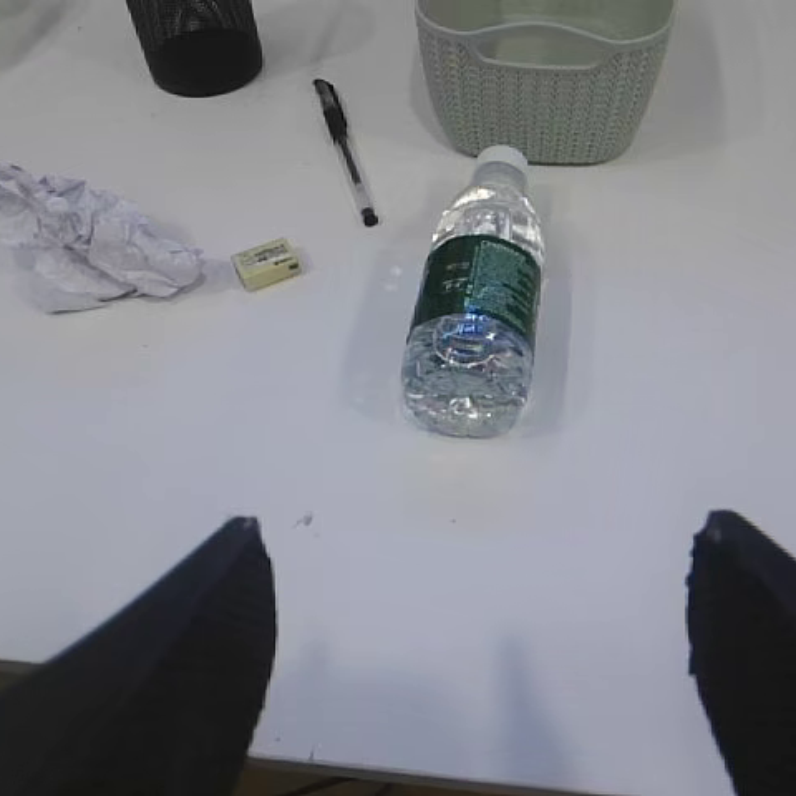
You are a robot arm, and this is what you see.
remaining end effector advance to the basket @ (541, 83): 39cm
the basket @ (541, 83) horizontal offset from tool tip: right by 4cm
